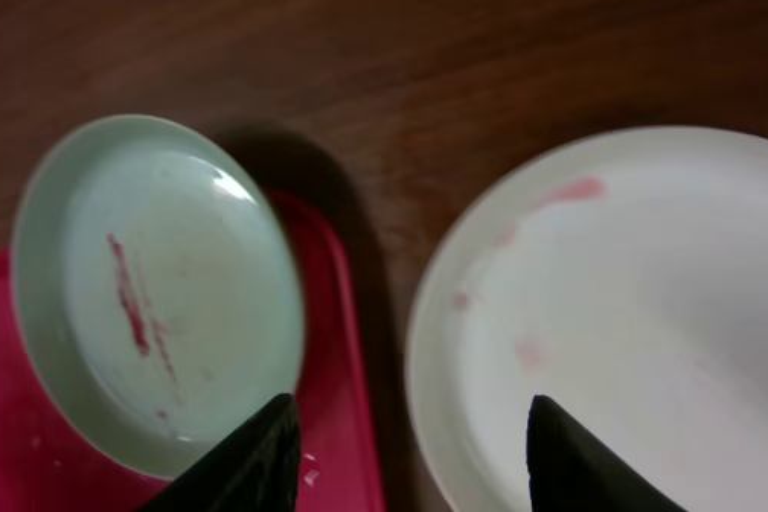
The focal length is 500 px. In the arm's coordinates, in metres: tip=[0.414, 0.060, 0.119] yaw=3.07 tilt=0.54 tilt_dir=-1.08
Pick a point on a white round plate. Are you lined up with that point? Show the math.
White round plate: at (663, 285)
Where the gripper would land: (499, 324)
Offset right in the picture ≈ 0.063 m
Offset up in the picture ≈ 0.018 m
Picture right, in the arm's axes = (cos(yaw), sin(yaw)) = (cos(3.07), sin(3.07)) = (-0.997, 0.072)
Picture up, in the arm's axes = (-sin(yaw), cos(yaw)) = (-0.072, -0.997)
Move = offset right × picture right + offset up × picture up = 0.063 × (-0.997, 0.072) + 0.018 × (-0.072, -0.997) = (-0.064, -0.013) m
New position = tip + move = (0.414, 0.060) + (-0.064, -0.013) = (0.350, 0.047) m
Length of the move = √((-0.064)² + (-0.013)²) = 0.065 m
Lined up (within 0.02 m)? 0.065 ≥ 0.02, so no
